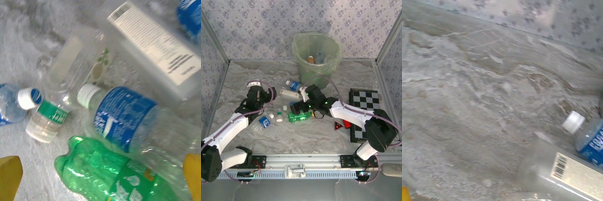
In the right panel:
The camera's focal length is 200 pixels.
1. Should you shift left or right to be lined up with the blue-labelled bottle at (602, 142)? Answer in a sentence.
From the hand's current position, the blue-labelled bottle at (602, 142) is to the right.
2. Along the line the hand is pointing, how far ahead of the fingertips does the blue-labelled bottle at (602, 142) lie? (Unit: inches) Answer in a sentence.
Counting only the direction the gripper points, the blue-labelled bottle at (602, 142) is ahead of the jaw tips by 6.3 inches.
